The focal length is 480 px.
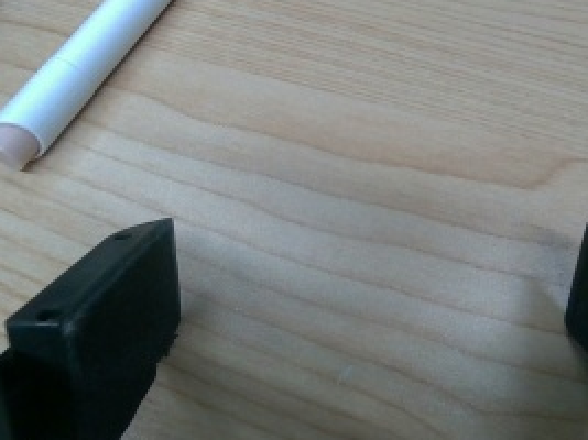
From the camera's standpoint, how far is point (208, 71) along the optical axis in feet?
0.447

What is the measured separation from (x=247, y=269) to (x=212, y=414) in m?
0.032

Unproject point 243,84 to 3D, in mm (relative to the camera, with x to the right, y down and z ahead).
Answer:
(-14, -37, 133)

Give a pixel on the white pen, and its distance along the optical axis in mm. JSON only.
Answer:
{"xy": [86, 56], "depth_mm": 128}

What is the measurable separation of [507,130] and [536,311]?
4.8 cm

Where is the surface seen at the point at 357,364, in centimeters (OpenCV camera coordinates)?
(1.4, 3.1, 10.1)

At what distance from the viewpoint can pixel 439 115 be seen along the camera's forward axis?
0.410ft

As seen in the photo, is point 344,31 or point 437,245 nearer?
point 437,245

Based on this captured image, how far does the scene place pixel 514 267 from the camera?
10.8 cm

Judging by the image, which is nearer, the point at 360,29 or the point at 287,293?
the point at 287,293

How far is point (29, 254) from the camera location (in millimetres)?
115

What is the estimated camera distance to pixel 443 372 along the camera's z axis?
10.0 cm

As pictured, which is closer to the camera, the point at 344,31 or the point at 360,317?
the point at 360,317

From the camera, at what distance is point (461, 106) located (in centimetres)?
12.6

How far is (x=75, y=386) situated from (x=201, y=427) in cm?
4.3

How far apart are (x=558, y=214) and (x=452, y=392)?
0.166 feet

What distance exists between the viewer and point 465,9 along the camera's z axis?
143mm

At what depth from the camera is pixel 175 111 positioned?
130 millimetres
